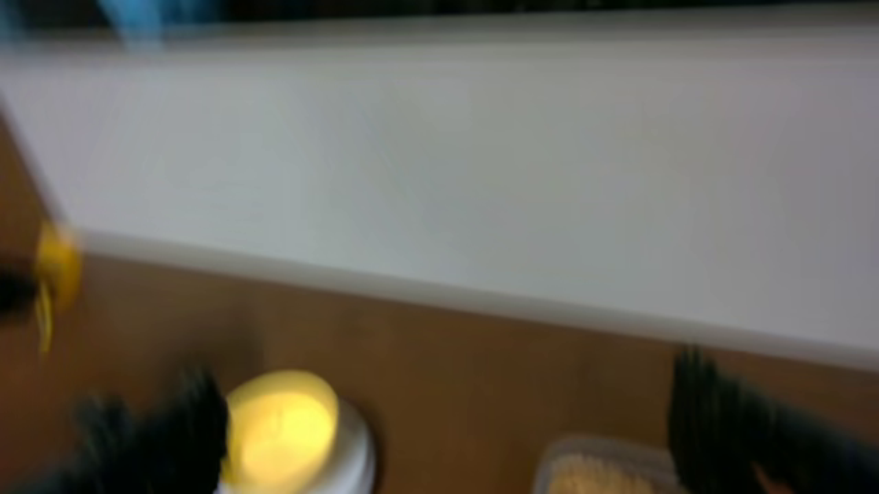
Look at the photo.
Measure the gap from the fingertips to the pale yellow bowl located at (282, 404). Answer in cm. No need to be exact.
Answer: 38 cm away.
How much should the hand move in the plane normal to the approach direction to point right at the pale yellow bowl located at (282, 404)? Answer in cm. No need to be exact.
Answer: It's 15 cm left and 25 cm down.
